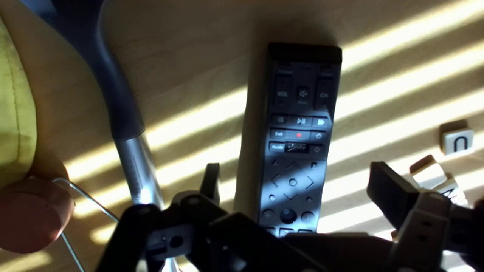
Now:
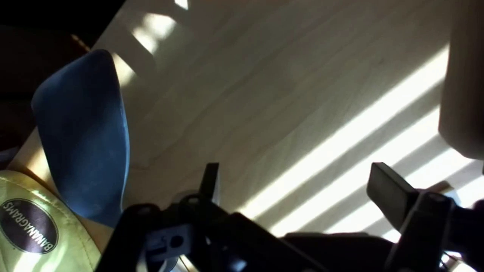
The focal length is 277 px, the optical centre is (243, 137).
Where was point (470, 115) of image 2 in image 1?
out of view
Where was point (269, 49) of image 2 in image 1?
out of view
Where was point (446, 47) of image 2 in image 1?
out of view
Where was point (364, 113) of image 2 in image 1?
[431, 13]
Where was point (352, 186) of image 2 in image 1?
[378, 100]
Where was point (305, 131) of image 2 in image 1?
[360, 13]
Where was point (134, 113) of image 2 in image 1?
out of view
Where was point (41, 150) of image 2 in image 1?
out of view
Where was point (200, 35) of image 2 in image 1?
out of view
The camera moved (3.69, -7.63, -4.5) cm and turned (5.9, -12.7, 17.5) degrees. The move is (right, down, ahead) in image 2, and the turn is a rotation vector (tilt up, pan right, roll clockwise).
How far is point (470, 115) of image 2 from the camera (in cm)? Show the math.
In image 1: out of view, so can't triangulate
Estimated depth ≈ 18.5 cm
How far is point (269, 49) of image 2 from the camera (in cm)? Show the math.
In image 1: out of view, so can't triangulate
Estimated depth ≈ 18.7 cm
